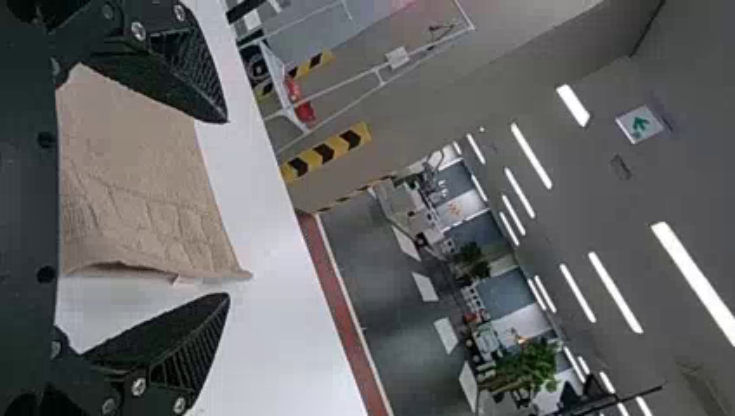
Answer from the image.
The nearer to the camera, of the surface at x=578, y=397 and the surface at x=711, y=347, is the surface at x=711, y=347.
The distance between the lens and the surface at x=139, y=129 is 0.30 m.
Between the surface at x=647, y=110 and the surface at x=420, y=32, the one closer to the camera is the surface at x=420, y=32.
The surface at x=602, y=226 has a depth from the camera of 4.75 m.
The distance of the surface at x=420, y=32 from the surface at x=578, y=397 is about 5.58 m.
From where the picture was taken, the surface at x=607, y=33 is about 2.32 m away.
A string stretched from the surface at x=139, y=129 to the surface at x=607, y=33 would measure 2.79 m.
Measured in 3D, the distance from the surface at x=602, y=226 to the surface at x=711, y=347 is 1.63 m.
